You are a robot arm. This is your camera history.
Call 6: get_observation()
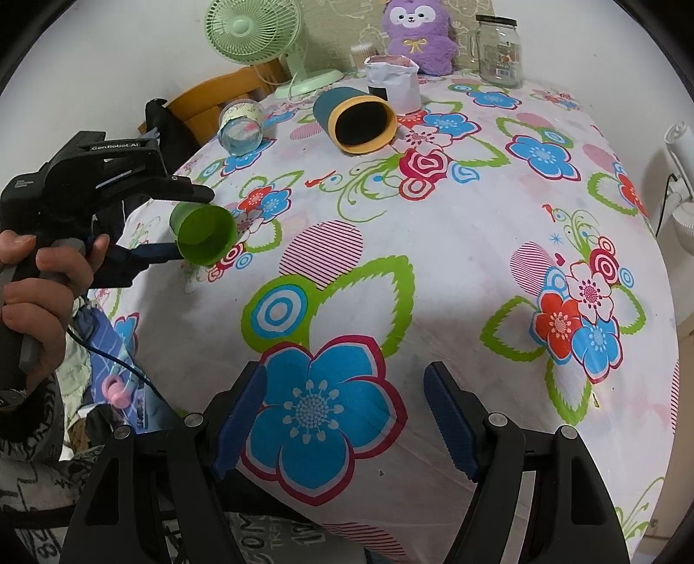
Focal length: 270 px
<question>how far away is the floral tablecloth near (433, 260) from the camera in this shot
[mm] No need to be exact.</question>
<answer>154 millimeters</answer>
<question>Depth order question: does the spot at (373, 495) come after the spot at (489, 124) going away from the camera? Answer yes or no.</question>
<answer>no</answer>
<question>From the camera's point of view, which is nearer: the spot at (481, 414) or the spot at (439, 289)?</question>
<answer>the spot at (481, 414)</answer>
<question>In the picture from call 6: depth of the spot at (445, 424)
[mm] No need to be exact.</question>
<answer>87 millimeters</answer>
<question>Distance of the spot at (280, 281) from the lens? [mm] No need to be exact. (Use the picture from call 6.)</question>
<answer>177 millimeters</answer>
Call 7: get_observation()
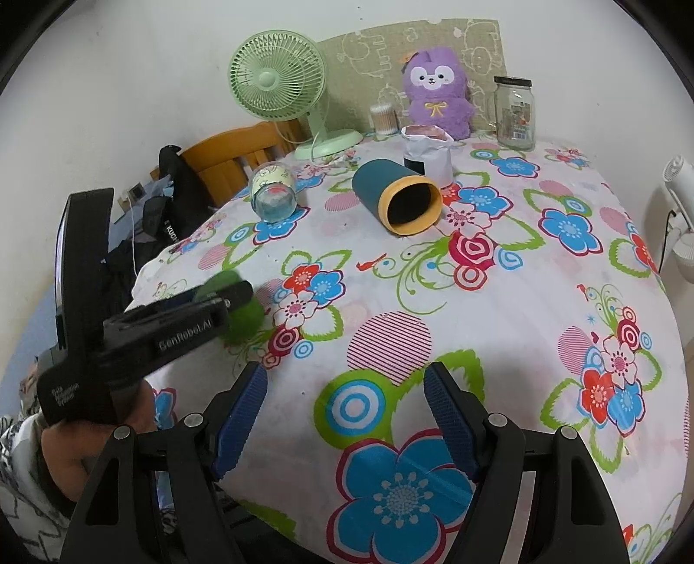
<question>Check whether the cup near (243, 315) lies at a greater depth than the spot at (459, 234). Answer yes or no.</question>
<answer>no</answer>
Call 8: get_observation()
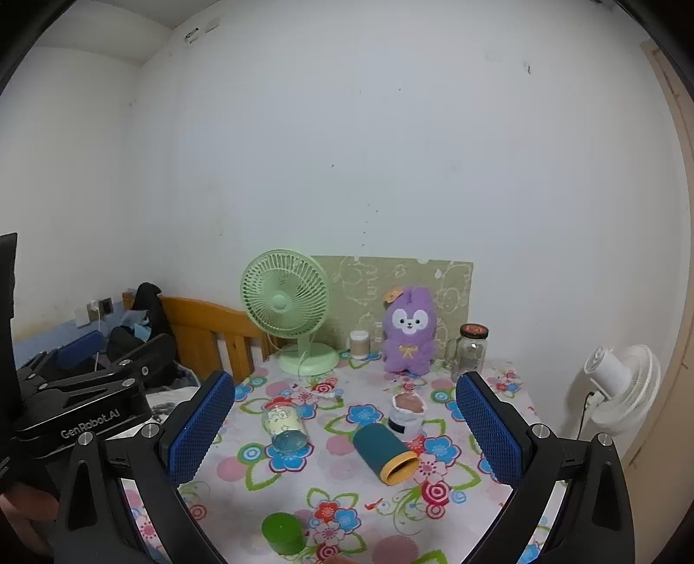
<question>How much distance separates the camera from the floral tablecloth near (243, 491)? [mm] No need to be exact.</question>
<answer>315 millimeters</answer>
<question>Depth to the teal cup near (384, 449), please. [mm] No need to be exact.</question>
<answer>356 millimeters</answer>
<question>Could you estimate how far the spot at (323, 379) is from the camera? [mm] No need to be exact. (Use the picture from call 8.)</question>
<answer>656 millimeters</answer>
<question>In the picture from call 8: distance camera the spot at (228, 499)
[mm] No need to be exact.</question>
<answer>293 millimeters</answer>
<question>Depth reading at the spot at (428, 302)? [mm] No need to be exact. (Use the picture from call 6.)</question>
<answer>141 millimeters</answer>
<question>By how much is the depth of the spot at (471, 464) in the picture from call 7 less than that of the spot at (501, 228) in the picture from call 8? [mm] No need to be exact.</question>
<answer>552 millimeters</answer>
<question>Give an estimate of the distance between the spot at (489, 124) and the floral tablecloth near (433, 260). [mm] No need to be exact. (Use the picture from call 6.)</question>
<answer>220 millimeters</answer>
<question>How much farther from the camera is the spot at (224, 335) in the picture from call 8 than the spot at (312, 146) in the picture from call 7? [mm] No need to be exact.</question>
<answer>359 millimeters</answer>
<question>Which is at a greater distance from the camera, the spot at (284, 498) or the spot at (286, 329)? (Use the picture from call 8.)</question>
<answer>the spot at (286, 329)</answer>
